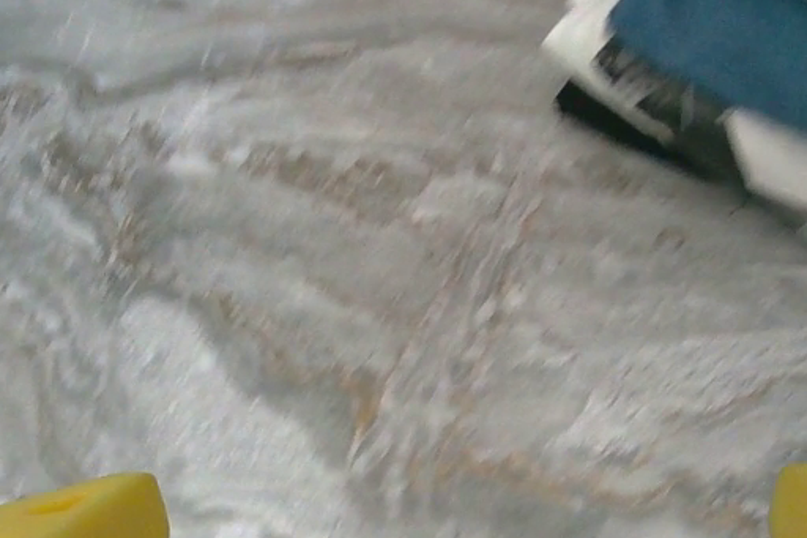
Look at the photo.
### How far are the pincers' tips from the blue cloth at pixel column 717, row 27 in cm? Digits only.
23.8

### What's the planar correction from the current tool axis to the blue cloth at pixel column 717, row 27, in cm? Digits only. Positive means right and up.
10.7, 5.3

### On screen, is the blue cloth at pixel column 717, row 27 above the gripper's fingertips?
yes

